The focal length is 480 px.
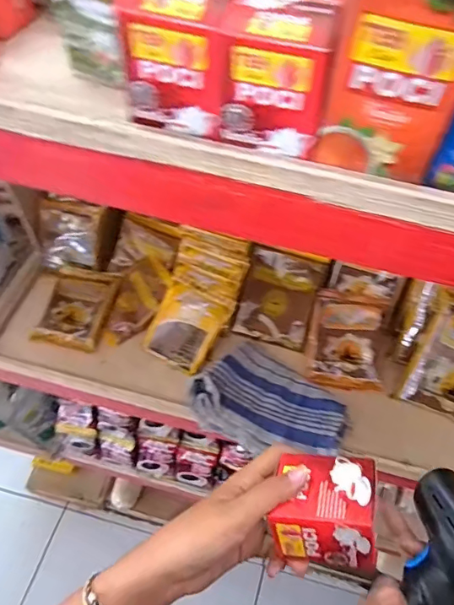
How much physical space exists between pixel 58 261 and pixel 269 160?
0.522 meters

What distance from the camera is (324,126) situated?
0.878ft

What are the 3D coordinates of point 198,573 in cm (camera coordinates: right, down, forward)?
(-1.9, 18.6, 31.7)

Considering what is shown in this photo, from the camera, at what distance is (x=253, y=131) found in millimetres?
282

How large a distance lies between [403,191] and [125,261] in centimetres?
52.7

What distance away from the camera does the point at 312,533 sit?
1.033 ft

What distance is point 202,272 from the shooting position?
68.0 centimetres

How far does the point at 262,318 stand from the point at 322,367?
4.40 inches

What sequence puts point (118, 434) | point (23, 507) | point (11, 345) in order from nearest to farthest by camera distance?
point (11, 345)
point (118, 434)
point (23, 507)

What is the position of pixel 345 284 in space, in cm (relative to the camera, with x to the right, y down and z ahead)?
(17.4, -2.5, 69.1)

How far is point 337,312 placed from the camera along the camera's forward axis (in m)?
0.682

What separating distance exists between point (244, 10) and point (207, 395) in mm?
446

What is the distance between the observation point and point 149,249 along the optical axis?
728 millimetres

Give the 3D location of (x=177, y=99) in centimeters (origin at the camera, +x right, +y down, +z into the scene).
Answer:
(-2.8, -11.6, 28.5)

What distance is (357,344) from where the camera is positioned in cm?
65.7

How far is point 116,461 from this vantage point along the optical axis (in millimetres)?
941

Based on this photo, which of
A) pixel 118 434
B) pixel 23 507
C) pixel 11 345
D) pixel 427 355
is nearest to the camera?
pixel 427 355

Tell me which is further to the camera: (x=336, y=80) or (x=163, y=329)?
(x=163, y=329)

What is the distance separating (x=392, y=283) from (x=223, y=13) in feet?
1.619

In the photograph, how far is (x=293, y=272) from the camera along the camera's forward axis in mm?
697

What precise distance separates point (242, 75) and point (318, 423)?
0.447 metres

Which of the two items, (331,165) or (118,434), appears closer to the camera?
(331,165)
